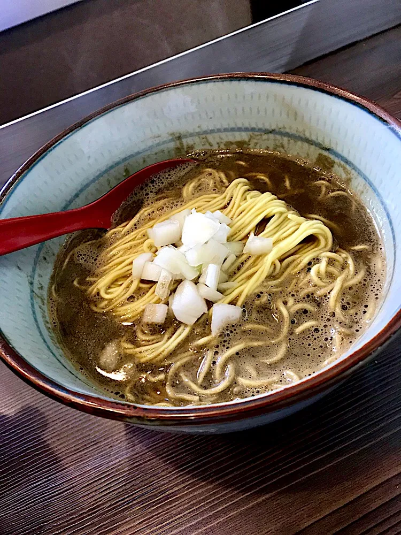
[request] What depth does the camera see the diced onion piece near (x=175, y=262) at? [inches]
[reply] 12.7 inches
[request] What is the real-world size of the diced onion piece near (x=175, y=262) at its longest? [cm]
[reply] 2.1 centimeters
